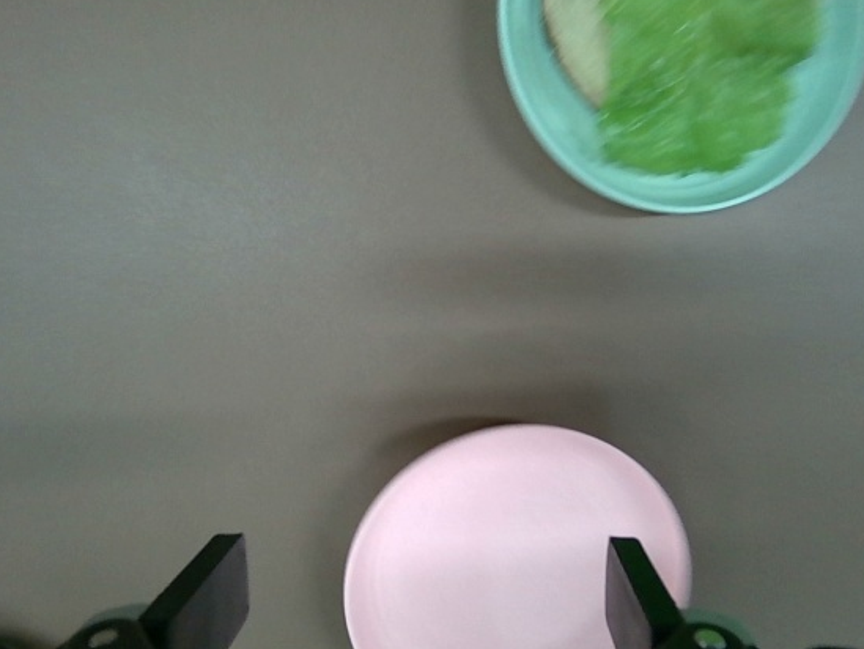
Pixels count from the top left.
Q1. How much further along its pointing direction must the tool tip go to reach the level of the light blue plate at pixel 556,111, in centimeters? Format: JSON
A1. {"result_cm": 17.8}

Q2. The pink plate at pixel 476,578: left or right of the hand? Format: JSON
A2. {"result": "right"}

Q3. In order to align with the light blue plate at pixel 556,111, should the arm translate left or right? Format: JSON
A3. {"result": "right"}

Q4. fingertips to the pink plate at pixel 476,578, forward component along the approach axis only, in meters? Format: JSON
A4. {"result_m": 0.196}

